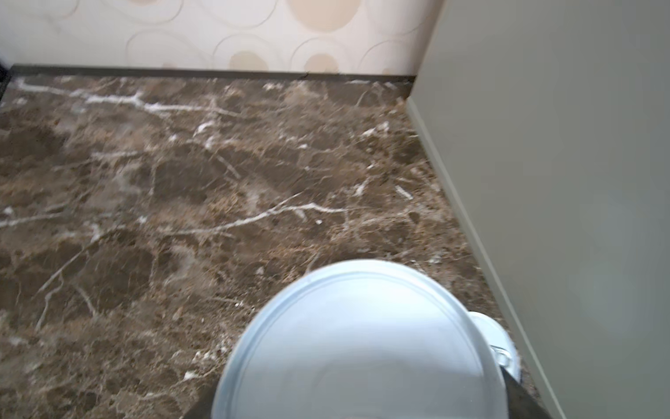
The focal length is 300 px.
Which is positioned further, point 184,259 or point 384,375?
point 184,259

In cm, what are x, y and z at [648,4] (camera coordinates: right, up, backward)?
(17.6, 10.8, -15.1)

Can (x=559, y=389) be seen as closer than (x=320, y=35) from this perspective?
Yes

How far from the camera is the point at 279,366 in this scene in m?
0.07

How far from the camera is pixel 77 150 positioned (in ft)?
1.24

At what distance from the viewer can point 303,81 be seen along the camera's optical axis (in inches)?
17.91

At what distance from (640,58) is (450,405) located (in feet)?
0.71

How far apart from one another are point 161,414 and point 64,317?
127mm

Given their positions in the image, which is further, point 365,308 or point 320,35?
point 320,35

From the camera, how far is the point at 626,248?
0.18 m

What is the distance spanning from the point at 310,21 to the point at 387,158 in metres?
0.21

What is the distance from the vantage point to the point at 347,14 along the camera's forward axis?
0.43 metres

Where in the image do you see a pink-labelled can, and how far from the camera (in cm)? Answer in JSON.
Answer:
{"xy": [357, 375], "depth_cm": 7.5}

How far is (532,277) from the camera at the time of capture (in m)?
0.27

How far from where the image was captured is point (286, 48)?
46.0cm

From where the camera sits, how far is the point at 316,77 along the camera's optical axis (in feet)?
1.54

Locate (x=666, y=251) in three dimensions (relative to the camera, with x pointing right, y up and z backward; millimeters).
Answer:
(204, -24, -162)

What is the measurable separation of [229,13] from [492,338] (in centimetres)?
47.7
